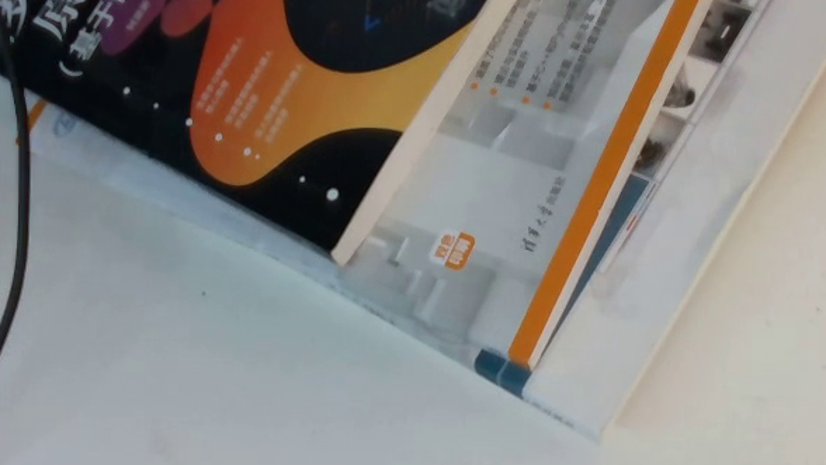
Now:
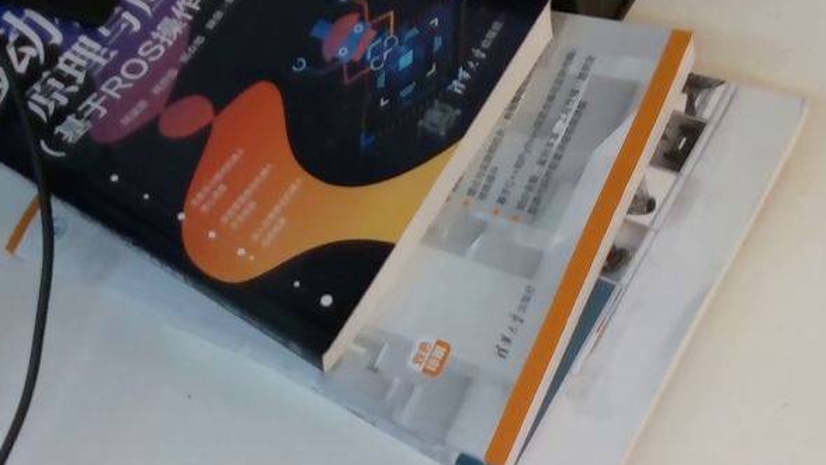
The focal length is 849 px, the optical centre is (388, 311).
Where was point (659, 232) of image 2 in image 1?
[697, 126]
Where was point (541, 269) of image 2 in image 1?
[572, 159]
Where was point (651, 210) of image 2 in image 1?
[690, 102]
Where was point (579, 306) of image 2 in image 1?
[610, 201]
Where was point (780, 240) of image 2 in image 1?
[821, 138]
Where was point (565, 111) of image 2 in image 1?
out of view
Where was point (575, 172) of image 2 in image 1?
[611, 58]
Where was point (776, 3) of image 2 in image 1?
out of view
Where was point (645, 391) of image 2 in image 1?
[675, 289]
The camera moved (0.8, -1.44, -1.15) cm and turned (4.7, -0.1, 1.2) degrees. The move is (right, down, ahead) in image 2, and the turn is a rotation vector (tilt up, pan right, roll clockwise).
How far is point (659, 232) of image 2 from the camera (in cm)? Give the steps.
Same point in image 1: (697, 126)
Lens distortion: small
Without the rotation = (697, 126) rotated by (-4.7, 0.1, -1.2) degrees = (691, 191)
Parallax in y = 191 - 232 = -41 px
Pixels from centre = 191 - 311 = -120 px
Depth = (focal length · move down - pixels from centre · move ahead) / parallax = (849 · (-1.44) - (-120) · (-1.15)) / (-41) = (-1222.56 - 138) / (-41) = -1360.56 / (-41) = 33.2 cm
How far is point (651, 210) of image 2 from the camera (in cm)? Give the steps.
Same point in image 1: (690, 102)
Lens distortion: small
Without the rotation = (690, 102) rotated by (-4.7, 0.1, -1.2) degrees = (683, 168)
Parallax in y = 168 - 210 = -42 px
Pixels from centre = 168 - 311 = -143 px
Depth = (focal length · move down - pixels from centre · move ahead) / parallax = (849 · (-1.44) - (-143) · (-1.15)) / (-42) = (-1222.56 - 164.45) / (-42) = -1387.01 / (-42) = 33.0 cm
